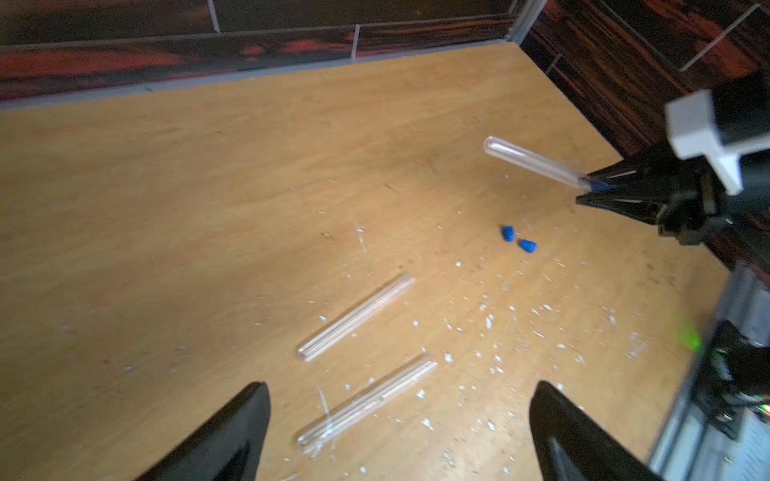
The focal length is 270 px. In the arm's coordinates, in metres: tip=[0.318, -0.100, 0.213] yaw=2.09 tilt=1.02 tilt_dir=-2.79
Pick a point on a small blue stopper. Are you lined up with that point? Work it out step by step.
Small blue stopper: at (525, 244)
Going straight down, the gripper lands at: (338, 406)
Error right in the image: about 0.263 m
Error up in the image: about 0.204 m
Image right, in the arm's axes = (cos(yaw), sin(yaw)) = (cos(2.09), sin(2.09)) = (-0.496, 0.868)
Image up, in the arm's axes = (-sin(yaw), cos(yaw)) = (-0.868, -0.496)
Move = error right * image right + error up * image up = 0.263 * (-0.496, 0.868) + 0.204 * (-0.868, -0.496) = (-0.308, 0.127) m
Target = tip + move = (0.318, -0.100) + (-0.308, 0.127) = (0.010, 0.027) m
Distance to move = sqrt((-0.308)^2 + 0.127^2) = 0.333 m
Lined up (within 0.02 m)? 0.333 >= 0.02, so no
